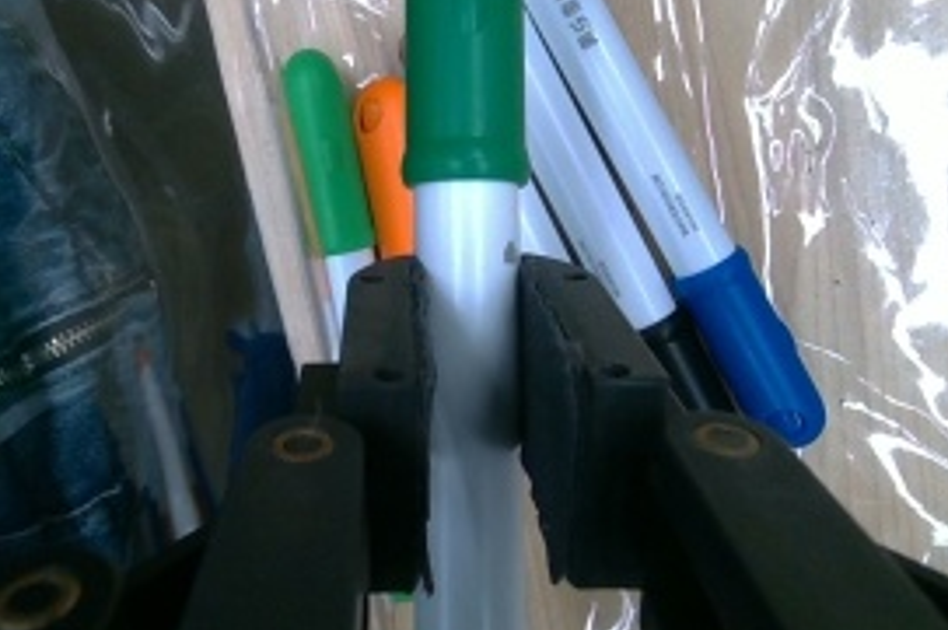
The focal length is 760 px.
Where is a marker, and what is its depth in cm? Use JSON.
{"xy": [718, 288], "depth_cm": 16.4}
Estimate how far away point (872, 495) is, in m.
0.184
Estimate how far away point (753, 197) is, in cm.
17.7
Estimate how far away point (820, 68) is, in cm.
17.2
